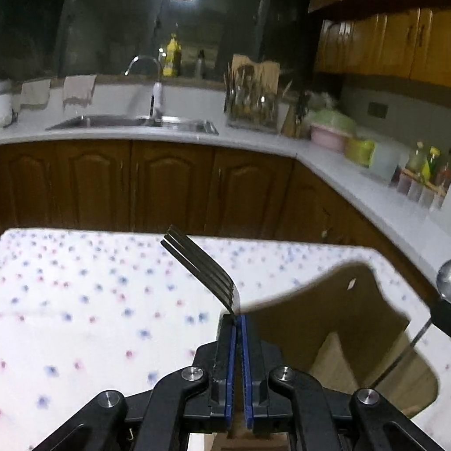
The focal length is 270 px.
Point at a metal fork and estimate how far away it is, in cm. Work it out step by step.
Location: (193, 258)
Opposite edges: (167, 232), (239, 304)
Span in the image = √((239 - 167)² + (304 - 232)²) = 102 px
True span ≈ 4.7 cm
Depth = focal length × true span / span in the image = 270 × 4.7 / 102 = 12.4 cm
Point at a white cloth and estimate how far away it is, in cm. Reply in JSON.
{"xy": [78, 87], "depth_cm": 117.5}
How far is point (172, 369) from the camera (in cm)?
25.8
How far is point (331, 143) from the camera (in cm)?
137.4
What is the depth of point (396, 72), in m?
0.77
